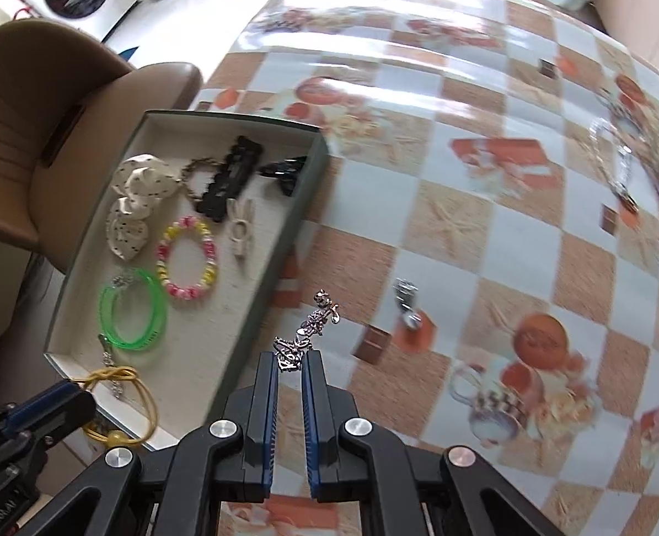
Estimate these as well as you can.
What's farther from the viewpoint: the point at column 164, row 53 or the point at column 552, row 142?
The point at column 164, row 53
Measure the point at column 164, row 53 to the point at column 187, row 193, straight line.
1487 mm
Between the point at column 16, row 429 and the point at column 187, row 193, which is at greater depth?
The point at column 187, row 193
